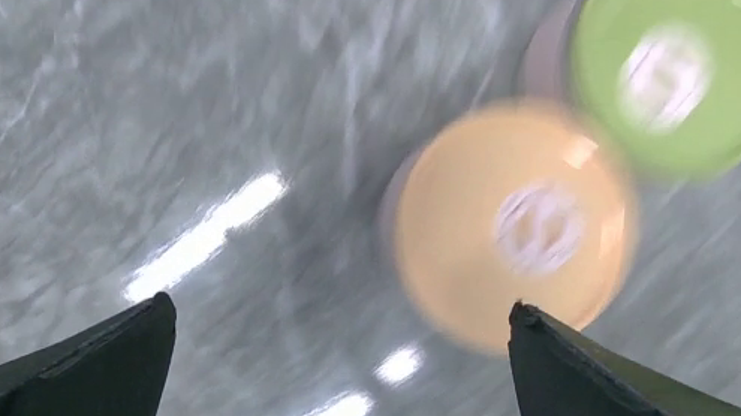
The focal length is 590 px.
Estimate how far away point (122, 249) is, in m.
0.319
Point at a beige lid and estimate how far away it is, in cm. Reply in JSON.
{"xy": [517, 211], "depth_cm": 27.5}
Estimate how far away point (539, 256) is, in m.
0.278
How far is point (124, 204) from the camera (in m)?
0.318
